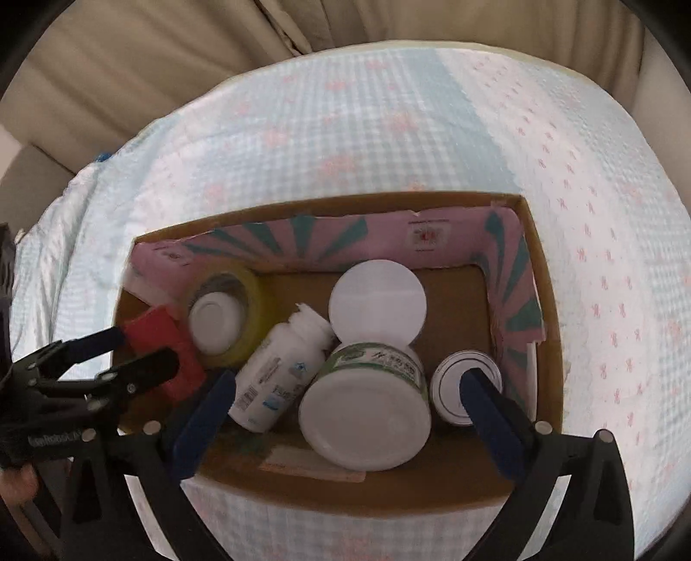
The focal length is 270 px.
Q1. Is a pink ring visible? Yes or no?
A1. no

Q2. What's nearer the camera in this picture, the spot at pixel 353,76 or the bed at 389,130?
A2. the bed at 389,130

Q3. Quick sanity check: the cardboard box at 546,302 more than 20 cm out from the camera? Yes or no?
A3. no

Q4. quick q: the labelled jar at 367,414 under 5 cm from the cam? Yes or no?
A4. no

